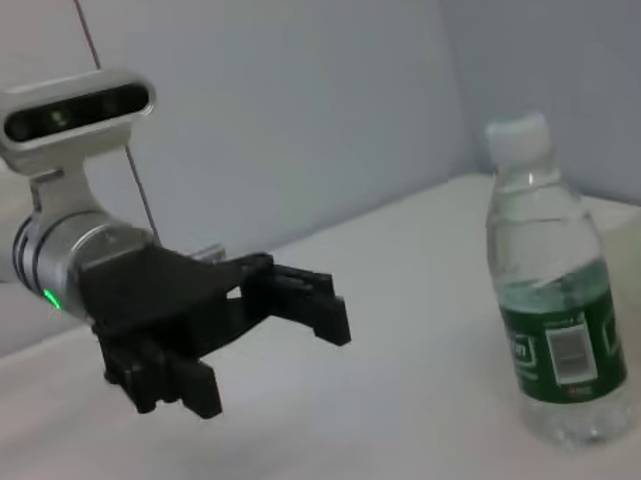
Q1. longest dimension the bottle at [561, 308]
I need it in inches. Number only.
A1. 7.0

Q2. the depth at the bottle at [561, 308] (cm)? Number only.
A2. 43.9

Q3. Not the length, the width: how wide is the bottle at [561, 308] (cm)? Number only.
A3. 5.8

